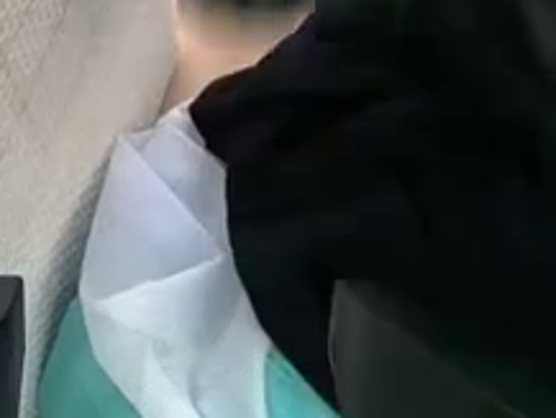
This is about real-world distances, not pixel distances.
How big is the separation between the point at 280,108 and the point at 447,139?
0.049 m

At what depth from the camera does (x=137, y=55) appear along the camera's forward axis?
0.918 ft

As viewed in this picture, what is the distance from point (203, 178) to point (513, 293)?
8.9 centimetres

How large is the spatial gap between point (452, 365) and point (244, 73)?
0.204m

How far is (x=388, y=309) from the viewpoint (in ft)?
0.314

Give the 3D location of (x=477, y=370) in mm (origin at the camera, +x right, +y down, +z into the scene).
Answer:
(17, 15, 82)

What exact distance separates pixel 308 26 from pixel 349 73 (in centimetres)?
2.8

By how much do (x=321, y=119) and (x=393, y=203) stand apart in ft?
0.137

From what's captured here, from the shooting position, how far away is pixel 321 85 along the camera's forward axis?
25.3 centimetres

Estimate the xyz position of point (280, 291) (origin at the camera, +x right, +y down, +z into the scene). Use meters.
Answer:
(0.000, 0.020, 0.209)

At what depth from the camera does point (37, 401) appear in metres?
0.251

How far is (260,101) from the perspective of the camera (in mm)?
259

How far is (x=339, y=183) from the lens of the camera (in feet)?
0.762

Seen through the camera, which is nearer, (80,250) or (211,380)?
(211,380)

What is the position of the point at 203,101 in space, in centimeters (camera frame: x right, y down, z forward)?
(-2.5, -3.5, 27.2)

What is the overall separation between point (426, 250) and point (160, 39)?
141mm

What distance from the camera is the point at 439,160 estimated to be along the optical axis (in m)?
0.232

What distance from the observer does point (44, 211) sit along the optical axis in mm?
226

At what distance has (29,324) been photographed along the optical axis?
0.763 feet
